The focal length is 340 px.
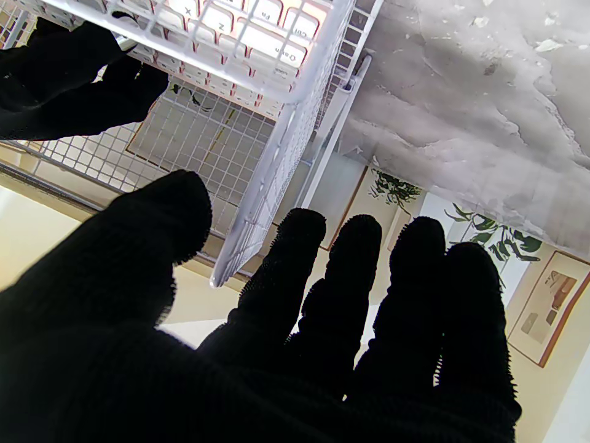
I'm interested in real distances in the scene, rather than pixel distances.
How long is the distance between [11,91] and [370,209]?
0.416 metres

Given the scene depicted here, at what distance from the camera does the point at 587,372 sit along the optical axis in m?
0.468

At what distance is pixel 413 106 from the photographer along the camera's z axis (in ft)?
0.894

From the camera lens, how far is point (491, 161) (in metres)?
0.305

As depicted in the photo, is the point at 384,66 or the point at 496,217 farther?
the point at 496,217

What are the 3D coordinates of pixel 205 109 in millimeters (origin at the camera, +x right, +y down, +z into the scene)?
(-136, -169, 513)

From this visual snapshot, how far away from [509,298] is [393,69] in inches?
16.86

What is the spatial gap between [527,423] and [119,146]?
722 mm

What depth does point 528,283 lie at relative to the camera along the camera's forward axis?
0.500 meters

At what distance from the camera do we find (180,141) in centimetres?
50.7

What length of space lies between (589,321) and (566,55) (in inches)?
19.11

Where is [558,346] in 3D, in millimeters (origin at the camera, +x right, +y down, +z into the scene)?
(385, 181, 482)

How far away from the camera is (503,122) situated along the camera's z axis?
0.792ft

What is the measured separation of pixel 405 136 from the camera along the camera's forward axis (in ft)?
1.087

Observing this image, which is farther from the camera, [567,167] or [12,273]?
[12,273]

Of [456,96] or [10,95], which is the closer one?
[10,95]

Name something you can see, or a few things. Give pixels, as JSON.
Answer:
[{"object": "keyboard", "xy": [254, 25]}]

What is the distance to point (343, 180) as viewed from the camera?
49.1 centimetres
